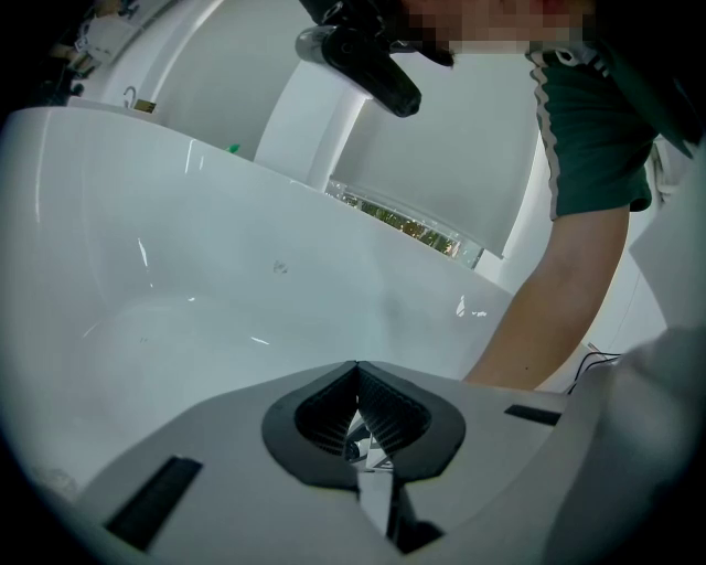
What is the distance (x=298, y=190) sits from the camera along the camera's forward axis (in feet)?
1.178

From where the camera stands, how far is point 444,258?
349 mm

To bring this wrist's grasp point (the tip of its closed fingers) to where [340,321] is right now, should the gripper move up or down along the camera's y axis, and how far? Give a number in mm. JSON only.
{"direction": "down", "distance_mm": 47}

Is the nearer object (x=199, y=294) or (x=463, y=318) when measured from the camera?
(x=463, y=318)

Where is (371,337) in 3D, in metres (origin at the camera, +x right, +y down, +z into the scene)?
(0.043, 0.140, 0.407)

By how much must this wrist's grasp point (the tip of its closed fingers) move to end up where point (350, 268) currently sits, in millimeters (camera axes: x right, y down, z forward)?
(-17, -83, 271)

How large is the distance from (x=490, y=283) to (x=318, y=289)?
41.1 centimetres

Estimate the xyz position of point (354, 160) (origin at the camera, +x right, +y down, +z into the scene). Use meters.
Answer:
(0.002, -0.431, 0.517)

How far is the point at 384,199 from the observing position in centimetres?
55.8

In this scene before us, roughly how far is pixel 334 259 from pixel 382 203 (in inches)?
17.09

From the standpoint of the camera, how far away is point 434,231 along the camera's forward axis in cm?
75.3

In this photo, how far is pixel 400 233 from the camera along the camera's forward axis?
35.5 cm

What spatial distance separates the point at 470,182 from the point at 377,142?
37.0 cm

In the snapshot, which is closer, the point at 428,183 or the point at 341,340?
the point at 341,340

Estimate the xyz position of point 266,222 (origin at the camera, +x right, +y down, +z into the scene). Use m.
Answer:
(-0.221, -0.150, 0.380)

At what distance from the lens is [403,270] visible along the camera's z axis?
0.368 m

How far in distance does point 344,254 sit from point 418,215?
1.184ft

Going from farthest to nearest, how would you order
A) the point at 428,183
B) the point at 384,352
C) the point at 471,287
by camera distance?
the point at 428,183 > the point at 384,352 > the point at 471,287

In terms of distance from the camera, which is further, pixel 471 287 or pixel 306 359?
pixel 306 359

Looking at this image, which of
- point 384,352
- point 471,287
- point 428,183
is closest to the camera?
point 471,287

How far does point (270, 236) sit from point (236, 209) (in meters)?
0.139

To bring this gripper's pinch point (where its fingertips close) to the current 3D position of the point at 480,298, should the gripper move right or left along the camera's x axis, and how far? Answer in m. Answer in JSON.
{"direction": "right", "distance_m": 0.291}

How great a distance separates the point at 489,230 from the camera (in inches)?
21.21

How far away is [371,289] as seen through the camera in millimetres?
385

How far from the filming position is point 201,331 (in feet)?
1.224

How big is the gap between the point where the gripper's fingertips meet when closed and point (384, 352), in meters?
0.335

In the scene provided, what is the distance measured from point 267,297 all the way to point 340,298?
199mm
